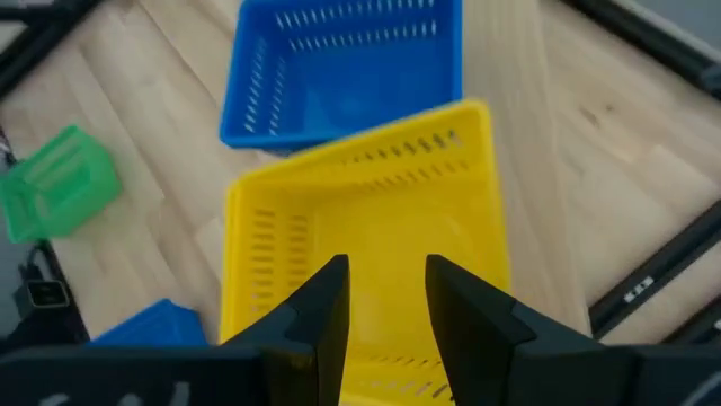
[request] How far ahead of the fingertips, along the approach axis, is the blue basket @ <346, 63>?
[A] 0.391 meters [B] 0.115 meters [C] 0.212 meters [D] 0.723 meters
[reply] C
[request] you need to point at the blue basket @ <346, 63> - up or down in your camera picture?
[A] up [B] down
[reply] A
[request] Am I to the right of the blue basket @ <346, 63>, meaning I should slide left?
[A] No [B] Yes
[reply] B
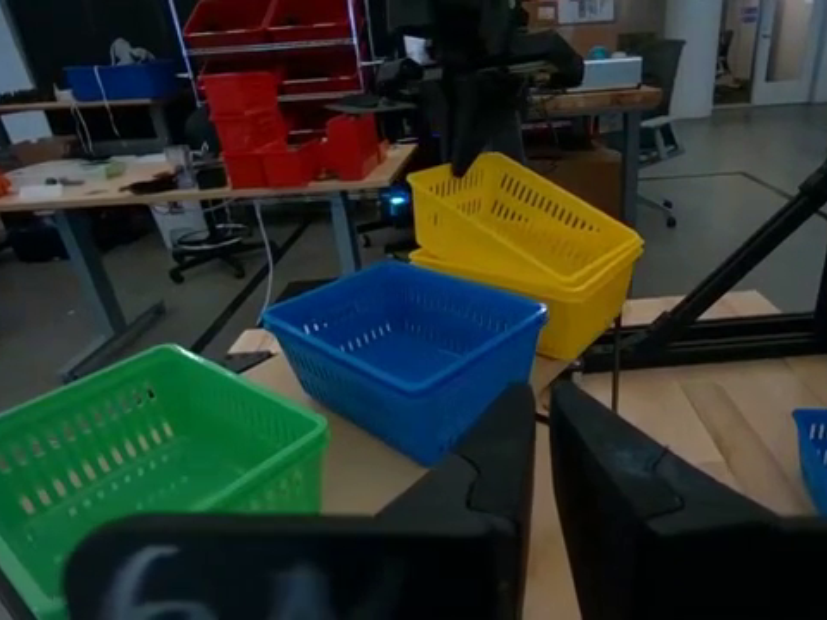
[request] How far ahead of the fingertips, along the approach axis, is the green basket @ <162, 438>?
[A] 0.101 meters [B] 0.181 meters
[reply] B
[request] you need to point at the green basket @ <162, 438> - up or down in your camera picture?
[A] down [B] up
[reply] A
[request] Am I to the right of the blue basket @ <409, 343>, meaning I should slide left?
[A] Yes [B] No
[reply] A
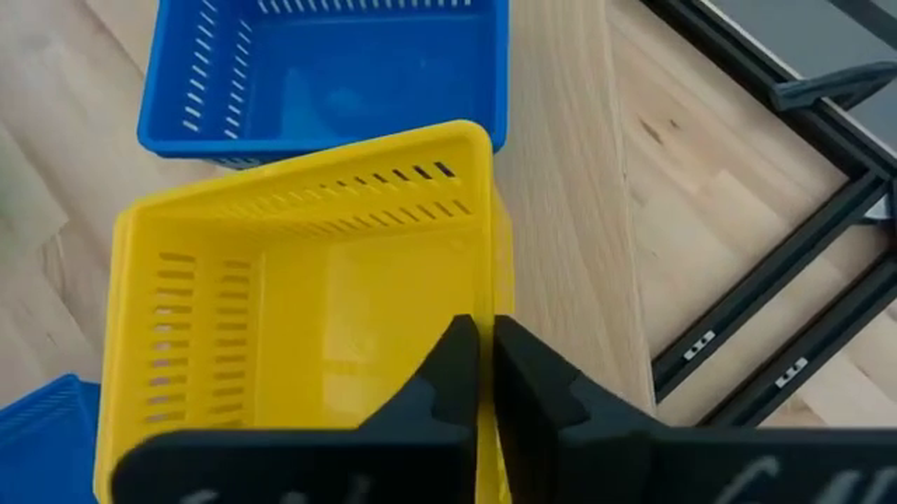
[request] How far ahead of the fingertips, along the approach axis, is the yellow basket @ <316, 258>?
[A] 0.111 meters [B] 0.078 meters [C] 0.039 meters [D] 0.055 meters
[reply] B
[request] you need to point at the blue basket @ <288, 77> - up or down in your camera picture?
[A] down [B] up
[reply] B
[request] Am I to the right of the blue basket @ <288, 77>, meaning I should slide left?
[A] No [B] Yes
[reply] B
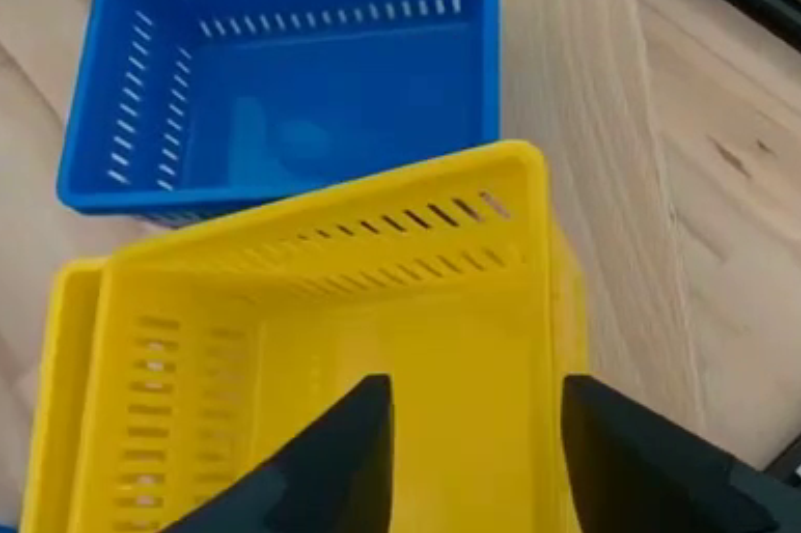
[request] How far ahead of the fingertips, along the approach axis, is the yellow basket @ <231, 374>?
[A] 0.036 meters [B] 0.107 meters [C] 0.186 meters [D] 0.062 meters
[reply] B
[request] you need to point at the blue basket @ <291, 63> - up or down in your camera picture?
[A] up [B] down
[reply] A
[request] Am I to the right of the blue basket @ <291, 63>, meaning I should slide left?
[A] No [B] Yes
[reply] B
